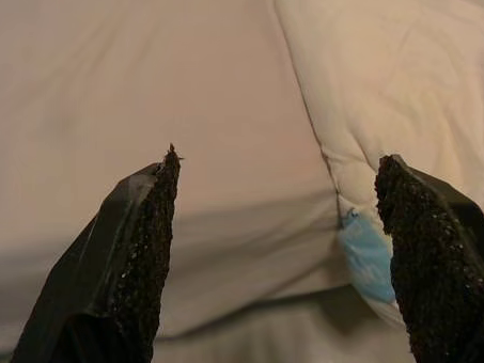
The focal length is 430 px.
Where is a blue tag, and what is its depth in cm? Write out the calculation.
Position in the image: (365, 249)
Endpoints: (353, 211), (381, 301)
Span in pixels = √((381 - 353)² + (301 - 211)²) = 94 px
Real span ≈ 7.8 cm
Distance from the camera = focal length · real span / span in pixels = 430 · 7.8 / 94 = 35.7 cm
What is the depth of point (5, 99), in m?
0.495
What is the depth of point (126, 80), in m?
0.485
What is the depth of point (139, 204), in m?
0.085
